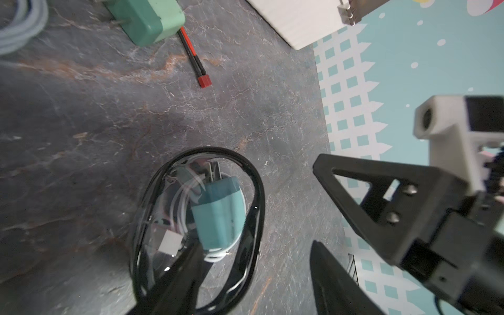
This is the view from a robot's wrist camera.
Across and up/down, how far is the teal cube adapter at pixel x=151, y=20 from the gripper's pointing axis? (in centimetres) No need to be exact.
8cm left; 11cm up
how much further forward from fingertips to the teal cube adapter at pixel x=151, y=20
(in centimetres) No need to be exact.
10cm
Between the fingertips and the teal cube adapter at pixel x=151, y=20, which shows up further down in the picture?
the fingertips
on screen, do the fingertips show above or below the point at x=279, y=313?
above
